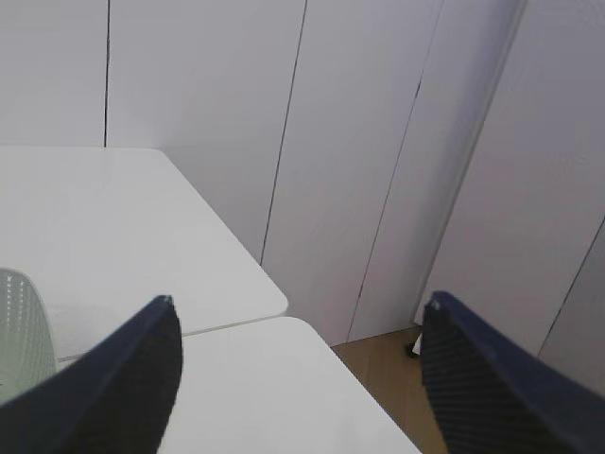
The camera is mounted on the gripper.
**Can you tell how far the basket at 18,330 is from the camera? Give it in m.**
0.37

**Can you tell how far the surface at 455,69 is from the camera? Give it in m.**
1.33

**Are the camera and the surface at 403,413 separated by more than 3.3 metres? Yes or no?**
No

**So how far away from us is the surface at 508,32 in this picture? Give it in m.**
1.37

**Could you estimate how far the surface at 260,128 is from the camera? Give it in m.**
1.11

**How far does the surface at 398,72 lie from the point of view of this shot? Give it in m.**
1.24

